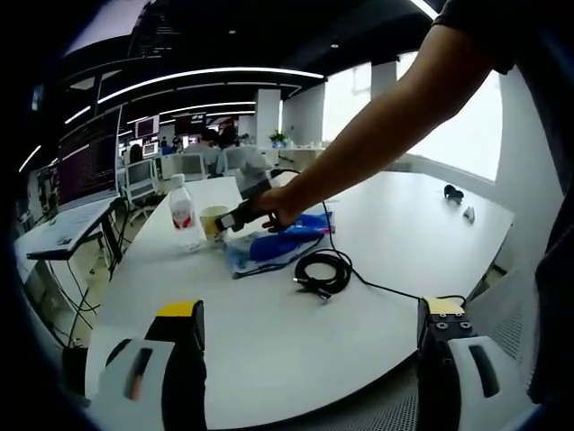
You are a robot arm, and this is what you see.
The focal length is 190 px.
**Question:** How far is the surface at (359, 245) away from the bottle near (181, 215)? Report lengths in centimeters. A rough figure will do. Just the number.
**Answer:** 42

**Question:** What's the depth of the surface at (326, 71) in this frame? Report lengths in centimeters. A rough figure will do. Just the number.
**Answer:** 372

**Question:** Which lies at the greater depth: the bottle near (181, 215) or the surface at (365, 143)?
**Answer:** bottle near (181, 215)

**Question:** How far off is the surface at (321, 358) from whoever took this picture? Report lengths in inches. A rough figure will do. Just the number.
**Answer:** 8

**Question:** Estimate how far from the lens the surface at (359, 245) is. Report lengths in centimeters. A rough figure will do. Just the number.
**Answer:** 44

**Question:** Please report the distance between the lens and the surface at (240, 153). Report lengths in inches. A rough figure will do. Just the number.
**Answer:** 91

